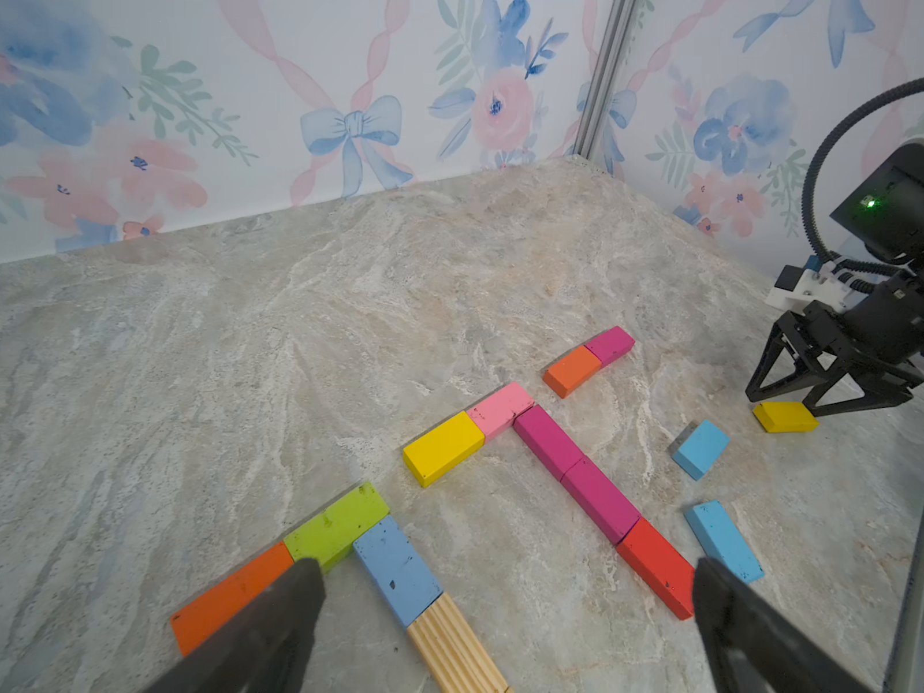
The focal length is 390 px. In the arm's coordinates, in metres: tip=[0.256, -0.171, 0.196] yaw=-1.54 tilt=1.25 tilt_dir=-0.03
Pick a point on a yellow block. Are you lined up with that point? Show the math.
Yellow block: pixel (449, 443)
Where the gripper would land if lowered vertically: (457, 679)
Error right in the image ≈ -0.020 m
Error up in the image ≈ 0.140 m
Image right, in the arm's axes = (cos(yaw), sin(yaw)) = (cos(-1.54), sin(-1.54)) = (0.031, -1.000)
Image up, in the arm's axes = (-sin(yaw), cos(yaw)) = (1.000, 0.031)
Move = error right × image right + error up × image up = -0.020 × (0.031, -1.000) + 0.140 × (1.000, 0.031) = (0.139, 0.024) m
Goal = tip + move = (0.256, -0.171) + (0.139, 0.024) = (0.395, -0.147) m
Distance to move = √(0.139² + 0.024²) = 0.141 m
Lined up (within 0.02 m)? 0.141 ≥ 0.02, so no
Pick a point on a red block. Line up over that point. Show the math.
Red block: pixel (645, 550)
Where the gripper would land if lowered vertically: (457, 679)
Error right in the image ≈ 0.131 m
Error up in the image ≈ 0.072 m
Image right, in the arm's axes = (cos(yaw), sin(yaw)) = (cos(-1.54), sin(-1.54)) = (0.031, -1.000)
Image up, in the arm's axes = (-sin(yaw), cos(yaw)) = (1.000, 0.031)
Move = error right × image right + error up × image up = 0.131 × (0.031, -1.000) + 0.072 × (1.000, 0.031) = (0.076, -0.129) m
Goal = tip + move = (0.256, -0.171) + (0.076, -0.129) = (0.332, -0.300) m
Distance to move = √(0.076² + (-0.129)²) = 0.150 m
Lined up before moving (within 0.02 m)? 0.150 ≥ 0.02, so no
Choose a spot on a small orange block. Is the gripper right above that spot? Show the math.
Small orange block: pixel (580, 364)
Where the gripper would land if lowered vertically: (457, 679)
Error right in the image ≈ 0.103 m
Error up in the image ≈ 0.240 m
Image right, in the arm's axes = (cos(yaw), sin(yaw)) = (cos(-1.54), sin(-1.54)) = (0.031, -1.000)
Image up, in the arm's axes = (-sin(yaw), cos(yaw)) = (1.000, 0.031)
Move = error right × image right + error up × image up = 0.103 × (0.031, -1.000) + 0.240 × (1.000, 0.031) = (0.243, -0.096) m
Goal = tip + move = (0.256, -0.171) + (0.243, -0.096) = (0.499, -0.267) m
Distance to move = √(0.243² + (-0.096)²) = 0.261 m
Lined up (within 0.02 m)? 0.261 ≥ 0.02, so no
